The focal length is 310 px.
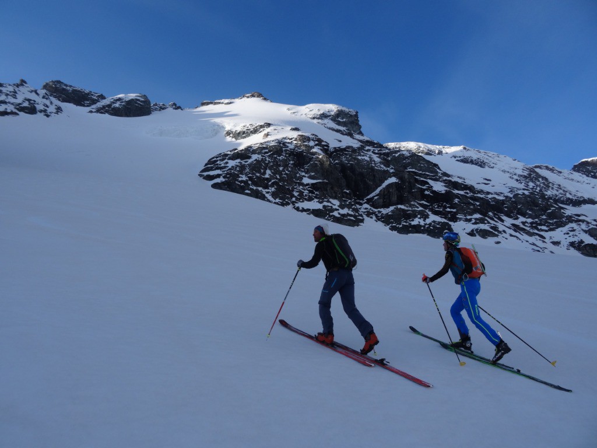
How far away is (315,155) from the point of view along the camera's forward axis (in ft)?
207

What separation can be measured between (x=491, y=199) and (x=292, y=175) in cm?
5127

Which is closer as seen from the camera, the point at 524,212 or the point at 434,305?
the point at 434,305

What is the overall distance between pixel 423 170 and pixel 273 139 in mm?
37957

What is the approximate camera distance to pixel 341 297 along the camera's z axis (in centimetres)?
514

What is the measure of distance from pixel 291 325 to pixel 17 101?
88.9 meters

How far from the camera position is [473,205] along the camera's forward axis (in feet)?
221

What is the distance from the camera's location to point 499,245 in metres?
55.4

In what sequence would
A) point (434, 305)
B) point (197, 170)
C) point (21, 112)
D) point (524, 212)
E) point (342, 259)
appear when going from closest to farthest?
1. point (342, 259)
2. point (434, 305)
3. point (197, 170)
4. point (21, 112)
5. point (524, 212)

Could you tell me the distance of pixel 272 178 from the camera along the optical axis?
5516 cm

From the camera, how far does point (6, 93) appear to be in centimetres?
6738

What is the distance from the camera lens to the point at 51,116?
221 ft

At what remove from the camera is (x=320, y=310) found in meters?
5.20

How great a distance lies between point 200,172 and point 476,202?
58.2m

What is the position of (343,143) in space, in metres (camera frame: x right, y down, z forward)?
(10.97, -19.85, 77.00)

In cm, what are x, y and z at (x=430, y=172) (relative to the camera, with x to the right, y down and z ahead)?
(3252, -1271, 7712)

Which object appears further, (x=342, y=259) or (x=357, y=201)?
(x=357, y=201)

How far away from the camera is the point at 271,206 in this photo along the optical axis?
32719 mm

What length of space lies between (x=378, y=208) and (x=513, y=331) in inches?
2173

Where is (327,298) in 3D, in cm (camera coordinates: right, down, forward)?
(47, 122, 514)

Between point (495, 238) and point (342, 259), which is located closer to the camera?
point (342, 259)

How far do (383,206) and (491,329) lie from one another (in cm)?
5765

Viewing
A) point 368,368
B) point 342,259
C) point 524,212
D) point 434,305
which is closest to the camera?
point 368,368
